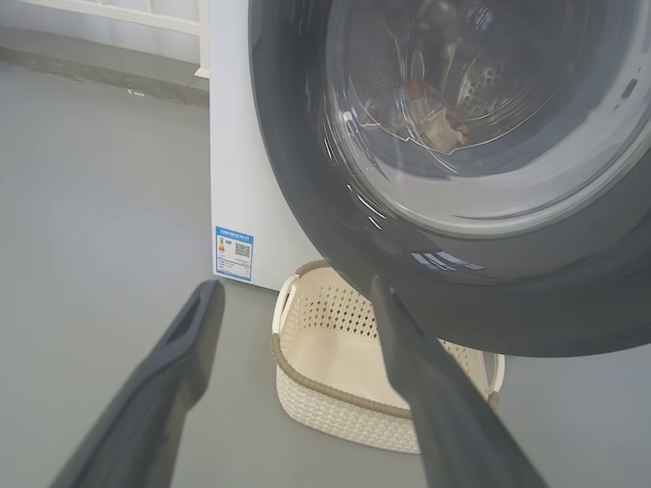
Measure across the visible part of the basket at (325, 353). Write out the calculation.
Actual size: about 22.2 cm
Endpoints: (296, 272), (358, 442)
Size in pixels = sqrt((358 - 296)^2 + (442 - 272)^2) = 181 px
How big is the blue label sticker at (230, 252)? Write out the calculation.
Actual size: about 6.5 cm
Endpoints: (214, 252), (252, 254)
Size in pixels = sqrt((252 - 214)^2 + (254 - 252)^2) = 38 px
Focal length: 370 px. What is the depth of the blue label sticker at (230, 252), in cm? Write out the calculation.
Depth = focal length * actual size / size in pixels = 370 * 6.5 / 38 = 63.3 cm
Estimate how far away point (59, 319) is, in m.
0.555
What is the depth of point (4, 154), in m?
0.883
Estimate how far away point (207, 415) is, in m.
0.478
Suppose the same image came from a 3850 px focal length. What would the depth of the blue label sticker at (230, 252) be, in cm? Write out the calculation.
Depth = focal length * actual size / size in pixels = 3850 * 6.5 / 38 = 658.6 cm
